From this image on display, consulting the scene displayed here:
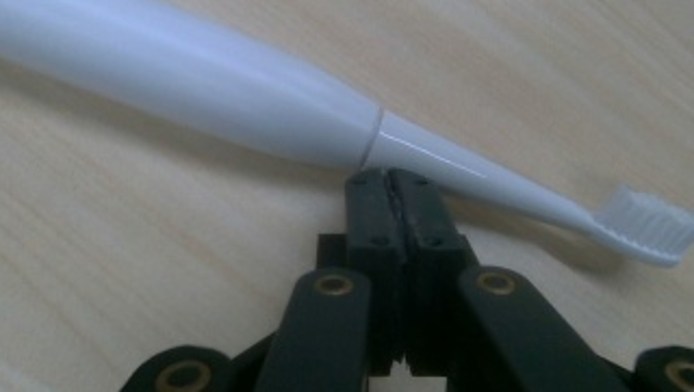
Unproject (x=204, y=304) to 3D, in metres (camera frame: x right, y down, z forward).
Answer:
(-0.035, 0.027, 0.117)

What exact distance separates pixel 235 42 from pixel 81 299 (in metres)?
0.071

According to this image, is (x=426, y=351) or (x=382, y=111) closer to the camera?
(x=426, y=351)

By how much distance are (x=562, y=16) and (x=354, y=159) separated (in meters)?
0.099

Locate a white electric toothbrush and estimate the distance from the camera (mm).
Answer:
(209, 79), 110 mm

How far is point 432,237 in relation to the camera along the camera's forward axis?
79mm

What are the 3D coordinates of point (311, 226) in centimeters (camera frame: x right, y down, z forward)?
(-0.8, 0.7, 10.6)

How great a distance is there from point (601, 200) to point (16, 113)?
166 mm

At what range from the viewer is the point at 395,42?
0.454 ft

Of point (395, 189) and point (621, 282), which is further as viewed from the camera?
point (621, 282)

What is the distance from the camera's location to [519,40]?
146 millimetres

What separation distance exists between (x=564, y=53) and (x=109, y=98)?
5.37 inches

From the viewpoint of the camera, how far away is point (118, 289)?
4.46 inches

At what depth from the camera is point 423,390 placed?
0.115 meters

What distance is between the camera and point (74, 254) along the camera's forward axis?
11.3 centimetres

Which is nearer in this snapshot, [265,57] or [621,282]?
[265,57]

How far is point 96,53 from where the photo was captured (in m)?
0.106

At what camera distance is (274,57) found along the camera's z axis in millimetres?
101
